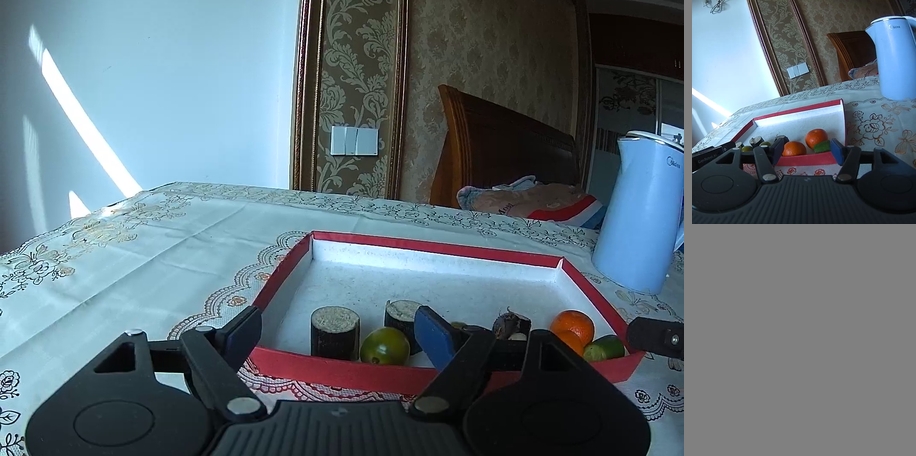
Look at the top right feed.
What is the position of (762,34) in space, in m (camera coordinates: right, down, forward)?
(-0.330, -0.602, 0.834)

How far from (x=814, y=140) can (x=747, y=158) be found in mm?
157

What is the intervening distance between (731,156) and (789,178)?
0.047 m

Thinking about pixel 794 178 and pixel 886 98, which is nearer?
pixel 794 178

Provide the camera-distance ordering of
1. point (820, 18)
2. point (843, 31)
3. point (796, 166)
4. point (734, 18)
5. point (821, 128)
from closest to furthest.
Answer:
1. point (796, 166)
2. point (821, 128)
3. point (734, 18)
4. point (820, 18)
5. point (843, 31)

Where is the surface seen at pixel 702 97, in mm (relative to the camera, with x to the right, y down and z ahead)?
(-859, -115, 832)

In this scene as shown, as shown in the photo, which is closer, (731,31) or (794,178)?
(794,178)

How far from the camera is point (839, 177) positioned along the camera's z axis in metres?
0.056

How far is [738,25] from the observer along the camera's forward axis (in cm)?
78.2

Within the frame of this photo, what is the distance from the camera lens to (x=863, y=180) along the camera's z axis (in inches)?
2.02

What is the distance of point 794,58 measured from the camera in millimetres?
988

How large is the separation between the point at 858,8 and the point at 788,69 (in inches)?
53.04

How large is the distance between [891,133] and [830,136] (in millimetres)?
127

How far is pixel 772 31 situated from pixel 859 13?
47.85 inches

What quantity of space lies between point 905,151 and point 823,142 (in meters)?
0.141

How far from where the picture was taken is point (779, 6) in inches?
32.06

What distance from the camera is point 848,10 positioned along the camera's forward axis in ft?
3.655

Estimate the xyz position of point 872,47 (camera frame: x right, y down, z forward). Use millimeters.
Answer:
(798, -759, 1215)

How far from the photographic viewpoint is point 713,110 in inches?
35.33

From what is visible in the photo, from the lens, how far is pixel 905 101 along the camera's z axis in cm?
26.3

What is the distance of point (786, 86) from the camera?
3.328 ft

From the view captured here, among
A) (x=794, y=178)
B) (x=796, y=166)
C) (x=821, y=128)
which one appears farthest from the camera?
(x=821, y=128)
